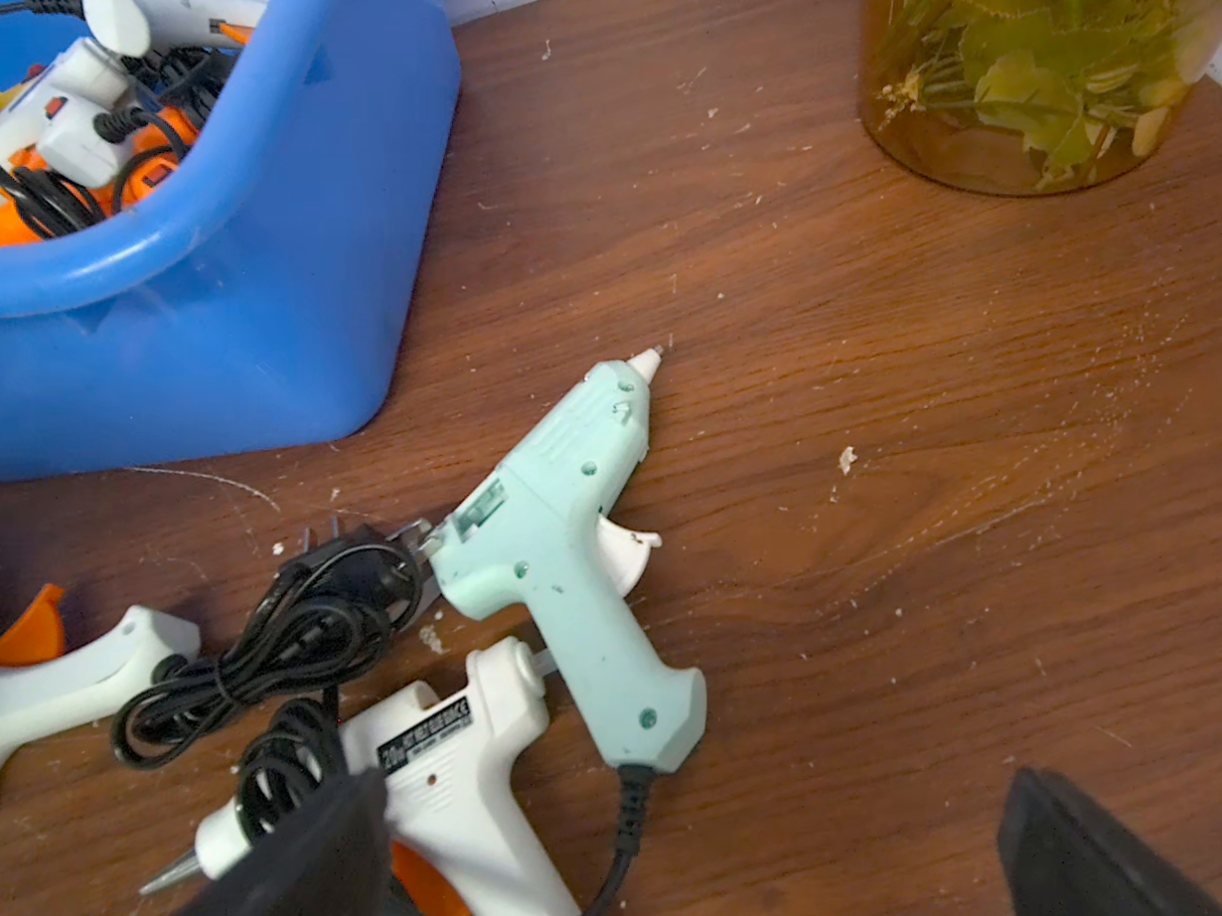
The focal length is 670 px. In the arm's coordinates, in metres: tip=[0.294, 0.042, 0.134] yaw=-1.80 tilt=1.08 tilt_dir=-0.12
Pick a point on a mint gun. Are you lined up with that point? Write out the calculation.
Mint gun: pixel (570, 557)
Spot straight below the gripper: (765, 880)
Offset right in the image ≈ -0.054 m
Offset up in the image ≈ 0.080 m
Image right, in the arm's axes = (cos(yaw), sin(yaw)) = (cos(-1.80), sin(-1.80)) = (-0.227, -0.974)
Image up, in the arm's axes = (-sin(yaw), cos(yaw)) = (0.974, -0.227)
Move = offset right × image right + offset up × image up = -0.054 × (-0.227, -0.974) + 0.080 × (0.974, -0.227) = (0.090, 0.034) m
New position = tip + move = (0.294, 0.042) + (0.090, 0.034) = (0.384, 0.076) m
Distance to move = √(0.090² + 0.034²) = 0.096 m
Lined up (within 0.02 m)? 0.096 ≥ 0.02, so no
